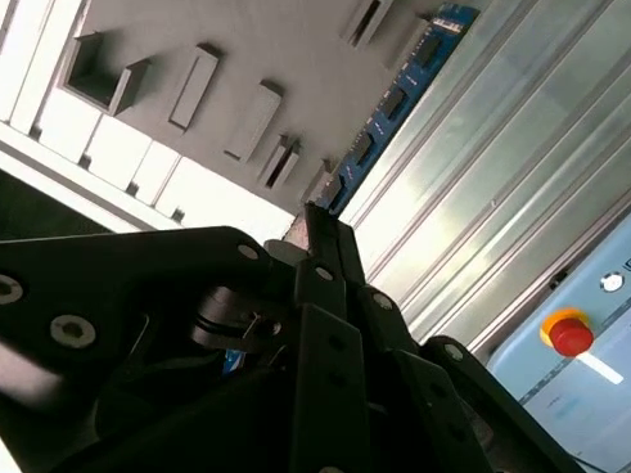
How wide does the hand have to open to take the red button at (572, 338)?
About 27 mm

